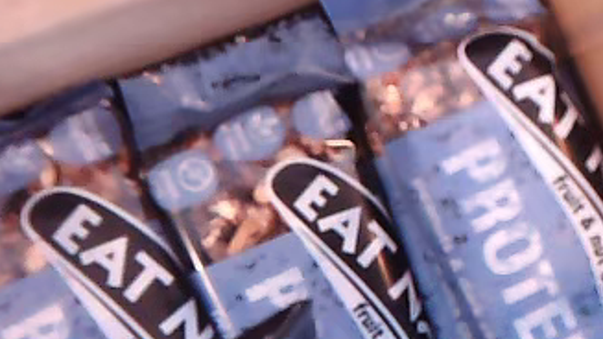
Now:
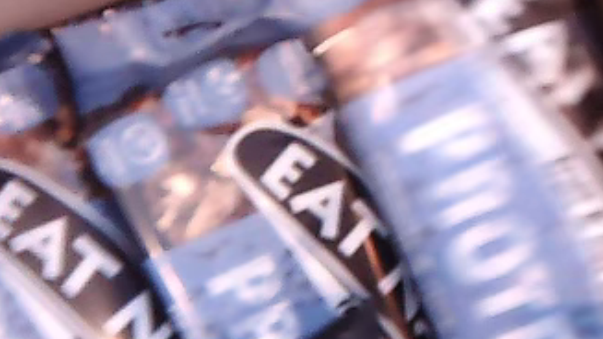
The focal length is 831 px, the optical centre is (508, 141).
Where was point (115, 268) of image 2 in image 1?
[169, 278]
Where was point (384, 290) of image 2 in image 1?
[393, 295]
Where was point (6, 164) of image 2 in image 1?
[78, 191]
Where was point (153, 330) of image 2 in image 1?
[200, 331]
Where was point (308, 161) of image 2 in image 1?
[333, 189]
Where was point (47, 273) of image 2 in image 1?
[111, 282]
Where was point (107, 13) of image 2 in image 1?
[164, 68]
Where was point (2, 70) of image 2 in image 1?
[77, 112]
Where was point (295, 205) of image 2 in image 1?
[322, 225]
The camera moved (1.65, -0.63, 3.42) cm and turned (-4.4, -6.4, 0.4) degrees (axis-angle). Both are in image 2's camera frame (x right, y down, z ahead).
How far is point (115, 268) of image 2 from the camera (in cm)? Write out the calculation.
Match in image 1: (169, 278)
Lens distortion: small
Without the rotation = (169, 278) rotated by (4.4, 6.4, -0.4) degrees = (276, 211)
Parallax in x = 276 − 115 = 161 px
Pixels from centre = 276 − 508 = -232 px
Depth = (focal length × move right − pixels from centre × move ahead) ÷ parallax = (831 × 1.65 − (-232) × 3.42) ÷ 161 = (1371.15 − (-793.44)) ÷ 161 = 2164.59 ÷ 161 = 13.4 cm
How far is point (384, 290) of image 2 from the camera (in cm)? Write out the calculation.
Match in image 1: (393, 295)
Lens distortion: small
Without the rotation = (393, 295) rotated by (4.4, 6.4, -0.4) degrees = (488, 229)
Parallax in x = 488 − 384 = 104 px
Pixels from centre = 488 − 508 = -20 px
Depth = (focal length × move right − pixels from centre × move ahead) ÷ parallax = (831 × 1.65 − (-20) × 3.42) ÷ 104 = (1371.15 − (-68.4)) ÷ 104 = 1439.55 ÷ 104 = 13.8 cm
